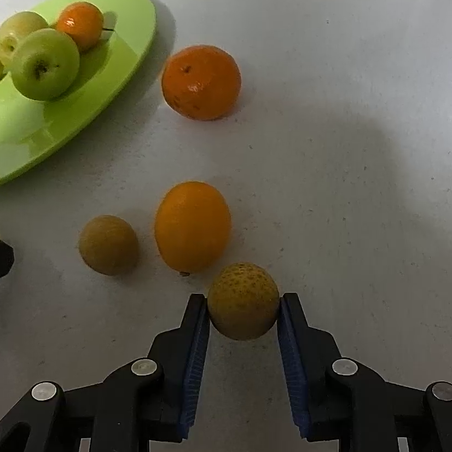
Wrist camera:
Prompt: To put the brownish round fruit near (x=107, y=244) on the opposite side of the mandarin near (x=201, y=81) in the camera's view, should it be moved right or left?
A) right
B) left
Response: A

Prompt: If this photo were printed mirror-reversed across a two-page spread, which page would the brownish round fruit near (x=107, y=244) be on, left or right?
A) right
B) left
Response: A

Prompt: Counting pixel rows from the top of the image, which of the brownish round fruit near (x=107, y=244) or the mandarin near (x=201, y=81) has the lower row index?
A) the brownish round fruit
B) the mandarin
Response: B

